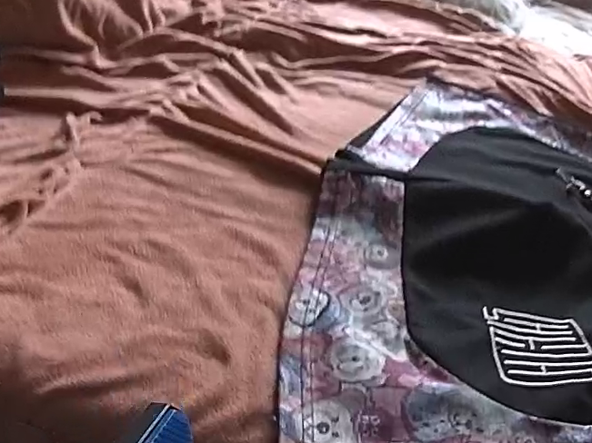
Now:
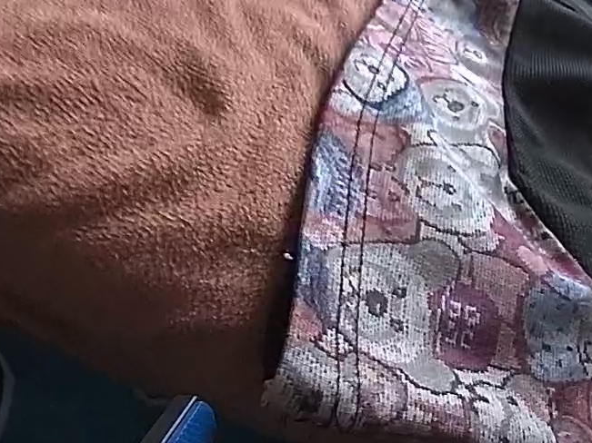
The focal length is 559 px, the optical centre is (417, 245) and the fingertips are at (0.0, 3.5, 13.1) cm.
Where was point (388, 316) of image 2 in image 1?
[330, 432]
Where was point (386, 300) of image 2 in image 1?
[328, 425]
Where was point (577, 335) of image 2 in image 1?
[447, 412]
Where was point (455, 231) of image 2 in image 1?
[360, 381]
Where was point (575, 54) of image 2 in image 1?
[454, 216]
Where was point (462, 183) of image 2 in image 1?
[364, 353]
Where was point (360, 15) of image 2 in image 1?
[295, 263]
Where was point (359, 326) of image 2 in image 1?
[314, 439]
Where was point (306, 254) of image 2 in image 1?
[283, 415]
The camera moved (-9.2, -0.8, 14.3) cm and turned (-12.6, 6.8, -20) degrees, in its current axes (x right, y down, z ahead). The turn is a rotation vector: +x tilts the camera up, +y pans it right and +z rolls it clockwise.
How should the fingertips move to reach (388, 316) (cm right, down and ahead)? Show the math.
In image 1: (330, 432)
Lens distortion: too large to triangulate
Estimated depth ≈ 13.8 cm
Right of the camera = (x - centre x) · depth / focal length = (388 - 417) · 13.8 / 559 = -0.7 cm
Down from the camera = (y - centre y) · depth / focal length = (316 - 245) · 13.8 / 559 = 1.8 cm
Offset = (right, down, depth) - fingertips = (-0.7, 1.8, 13.8) - (0.0, 3.5, 13.1) = (-0.7, -1.7, 0.7) cm
Between the fingers? maybe
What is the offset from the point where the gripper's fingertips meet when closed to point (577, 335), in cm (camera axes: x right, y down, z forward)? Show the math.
In image 1: (447, 412)
Lens distortion: small
Without the rotation = (447, 412) rotated by (12.6, -6.8, 20) degrees = (346, 276)
Shift in x = 346 - 577 = -231 px
Pixels from centre = 346 - 417 = -71 px
Depth = (focal length · move right - pixels from centre · move ahead) / shift = (559 · (-9.2) - (-71) · 14.3) / (-231) = (-5142.8 - (-1015.3)) / (-231) = -4127.5 / (-231) = 17.9 cm
Right of the camera ≈ 5.3 cm
Down from the camera ≈ 3.0 cm
Offset = (right, down, depth) - fingertips = (5.3, 3.0, 17.9) - (0.0, 3.5, 13.1) = (5.3, -0.5, 4.8) cm
Between the fingers? no
